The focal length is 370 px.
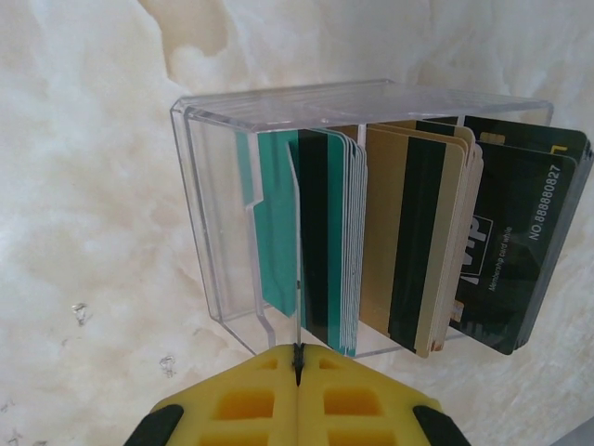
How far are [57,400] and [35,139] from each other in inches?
4.84

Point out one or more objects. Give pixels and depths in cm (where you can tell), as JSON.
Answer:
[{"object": "clear box", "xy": [213, 215]}, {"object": "cards", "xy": [391, 233], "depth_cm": 13.5}]

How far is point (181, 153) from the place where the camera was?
14.1 centimetres

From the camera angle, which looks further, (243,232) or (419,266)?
(243,232)

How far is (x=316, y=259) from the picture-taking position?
0.128 m

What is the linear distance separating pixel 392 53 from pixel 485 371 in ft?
0.967

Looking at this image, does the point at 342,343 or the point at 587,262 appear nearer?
the point at 342,343

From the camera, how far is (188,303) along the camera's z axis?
0.174 meters

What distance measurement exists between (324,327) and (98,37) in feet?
0.420

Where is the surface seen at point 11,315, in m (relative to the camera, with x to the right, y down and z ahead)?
(-0.114, 0.035, 0.145)

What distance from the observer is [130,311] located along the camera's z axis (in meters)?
0.164

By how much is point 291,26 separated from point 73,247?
0.395 ft

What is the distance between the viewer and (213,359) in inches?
7.71

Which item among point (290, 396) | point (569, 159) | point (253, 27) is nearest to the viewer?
point (290, 396)

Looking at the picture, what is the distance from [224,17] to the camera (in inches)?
5.03

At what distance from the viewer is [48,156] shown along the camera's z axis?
0.413 ft

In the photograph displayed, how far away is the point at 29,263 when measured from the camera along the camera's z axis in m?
0.139

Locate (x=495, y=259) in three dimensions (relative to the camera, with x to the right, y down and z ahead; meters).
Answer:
(0.076, 0.013, 0.139)
